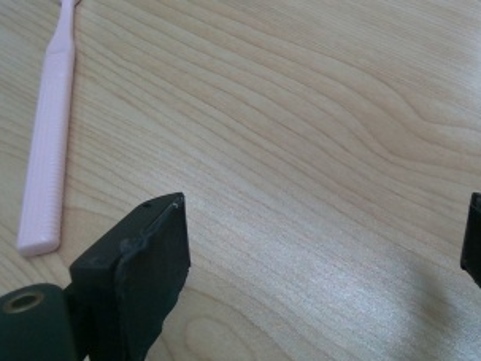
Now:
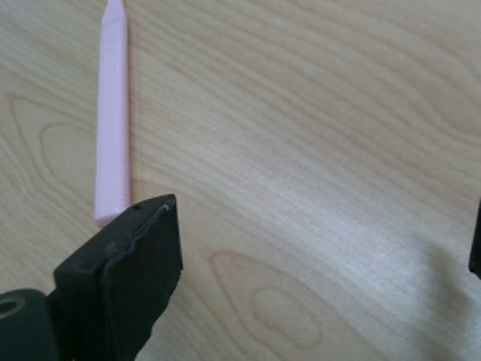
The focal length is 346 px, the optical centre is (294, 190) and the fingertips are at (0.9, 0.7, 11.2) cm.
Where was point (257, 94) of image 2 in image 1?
[201, 122]
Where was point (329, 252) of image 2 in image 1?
[266, 277]
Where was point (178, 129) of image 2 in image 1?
[118, 156]
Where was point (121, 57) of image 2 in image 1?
[64, 85]
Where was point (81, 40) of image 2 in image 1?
[24, 68]
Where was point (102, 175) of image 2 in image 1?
[30, 202]
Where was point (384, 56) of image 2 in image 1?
[326, 87]
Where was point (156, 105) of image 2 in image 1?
[97, 132]
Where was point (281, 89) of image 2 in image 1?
[225, 117]
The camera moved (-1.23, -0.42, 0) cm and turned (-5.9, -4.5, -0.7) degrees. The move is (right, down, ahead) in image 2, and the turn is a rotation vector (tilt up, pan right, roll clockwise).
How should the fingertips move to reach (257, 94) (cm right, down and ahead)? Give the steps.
Same point in image 1: (201, 122)
Lens distortion: small
Corrected for the turn = (201, 122) rotated by (5.9, 4.5, 0.7) degrees = (229, 85)
Parallax in x = 229 - 257 = -28 px
Pixels from centre = 229 - 294 = -65 px
Depth = (focal length * move right - pixels from centre * move ahead) / parallax = (346 * (-1.23) - (-65) * 0) / (-28) = (-425.58 - 0) / (-28) = -425.58 / (-28) = 15.2 cm
Right of the camera = (x - centre x) * depth / focal length = (257 - 294) * 15.2 / 346 = -1.6 cm
Down from the camera = (y - centre y) * depth / focal length = (94 - 190) * 15.2 / 346 = -4.2 cm
From the fingertips = (right, down, depth) - fingertips = (-1.6, -4.2, 15.2) - (0.9, 0.7, 11.2) = (-2.5, -4.9, 4.0) cm
Between the fingers? no
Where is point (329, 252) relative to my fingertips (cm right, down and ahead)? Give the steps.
Same point in image 1: (266, 277)
Lens distortion: small
Corrected for the turn = (266, 277) rotated by (5.9, 4.5, 0.7) degrees = (293, 240)
Parallax in x = 293 - 329 = -36 px
Pixels from centre = 293 - 294 = -1 px
Depth = (focal length * move right - pixels from centre * move ahead) / parallax = (346 * (-1.23) - (-1) * 0) / (-36) = (-425.58 - 0) / (-36) = -425.58 / (-36) = 11.8 cm
Right of the camera = (x - centre x) * depth / focal length = (329 - 294) * 11.8 / 346 = 1.2 cm
Down from the camera = (y - centre y) * depth / focal length = (252 - 190) * 11.8 / 346 = 2.1 cm
From the fingertips = (right, down, depth) - fingertips = (1.2, 2.1, 11.8) - (0.9, 0.7, 11.2) = (0.3, 1.4, 0.6) cm
Between the fingers? maybe
